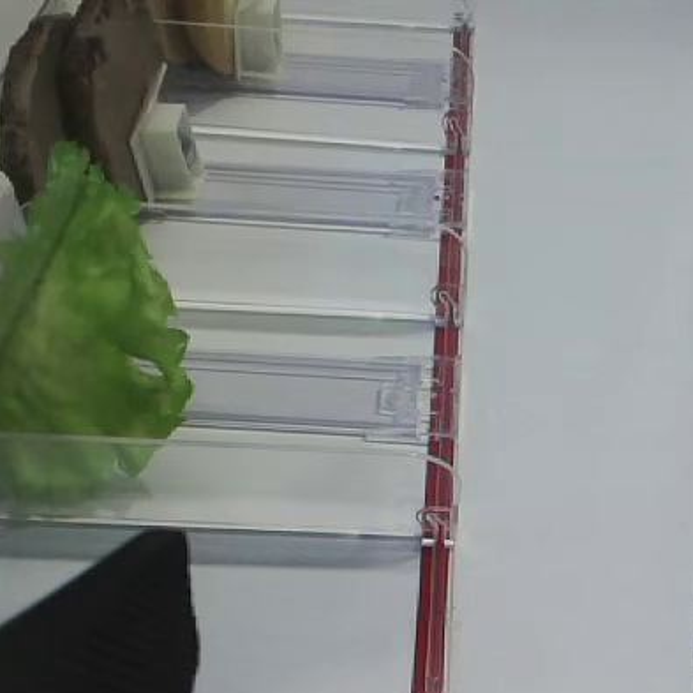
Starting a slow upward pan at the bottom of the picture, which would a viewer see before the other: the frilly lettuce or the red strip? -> the red strip
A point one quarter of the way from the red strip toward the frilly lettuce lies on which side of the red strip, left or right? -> left
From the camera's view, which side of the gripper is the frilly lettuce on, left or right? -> left
